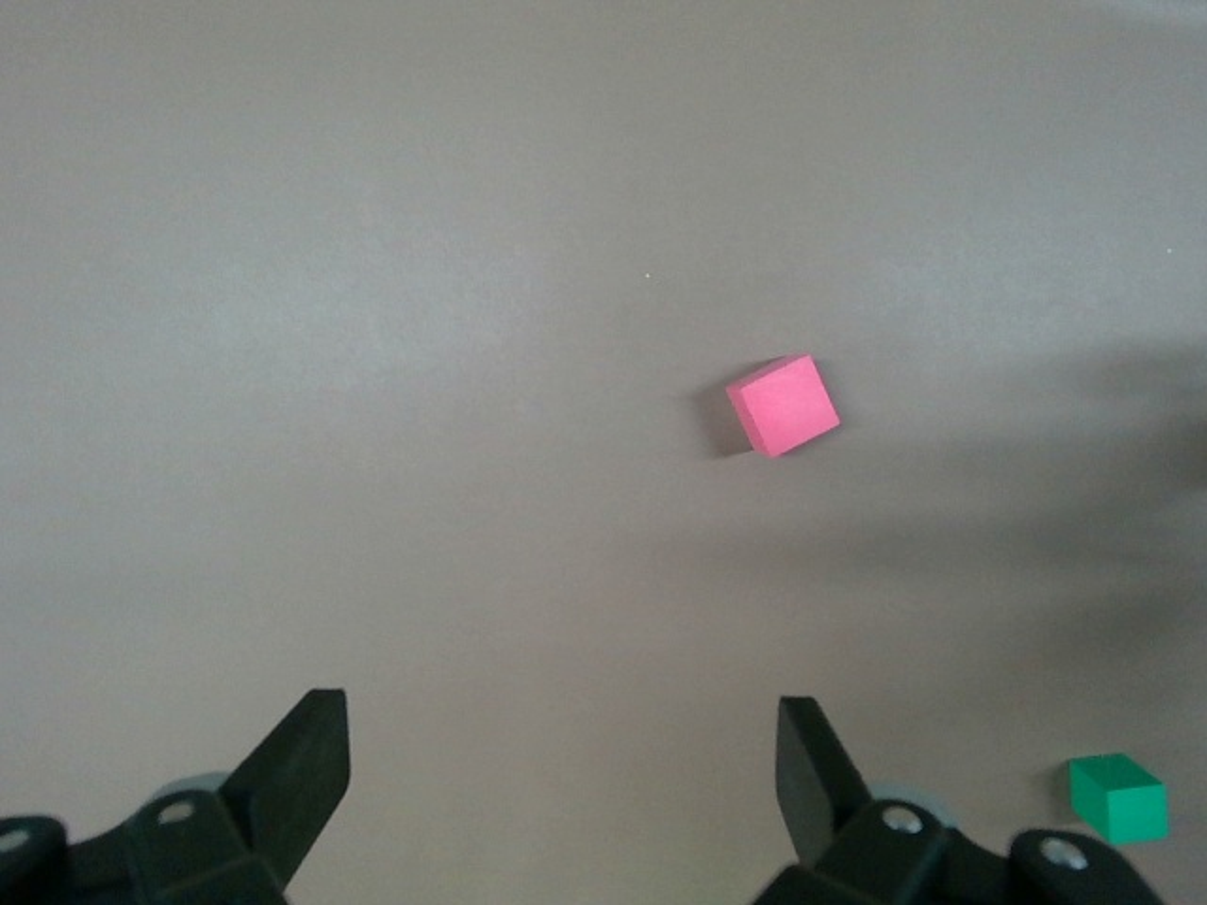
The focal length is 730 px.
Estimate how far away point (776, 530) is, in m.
0.626
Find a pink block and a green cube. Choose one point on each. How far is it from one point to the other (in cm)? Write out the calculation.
Pink block: at (781, 400), depth ≈ 55.3 cm
Green cube: at (1121, 802), depth ≈ 60.8 cm
Gap in the image plane ≈ 44.7 cm
Depth gap = 60.8 - 55.3 = 5.5 cm
Distance = √(gap in the image plane² + depth gap²) = √(44.7² + 5.5²) = 45.0 cm
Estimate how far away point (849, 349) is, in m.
0.608
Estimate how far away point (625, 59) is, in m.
0.576
